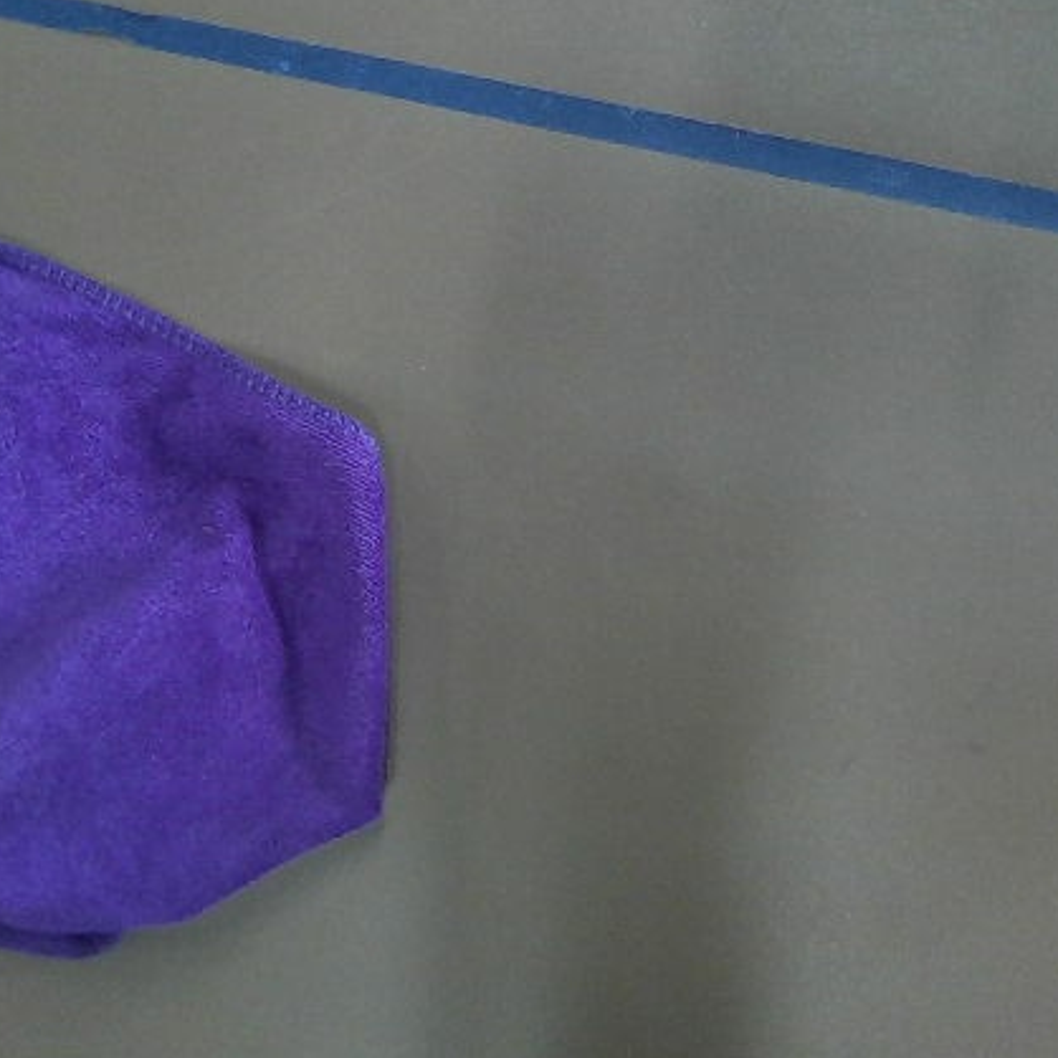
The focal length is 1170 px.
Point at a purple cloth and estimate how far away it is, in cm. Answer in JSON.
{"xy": [120, 709], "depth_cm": 28.9}
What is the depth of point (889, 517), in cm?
30.7
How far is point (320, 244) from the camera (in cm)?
33.0
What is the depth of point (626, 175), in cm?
31.5
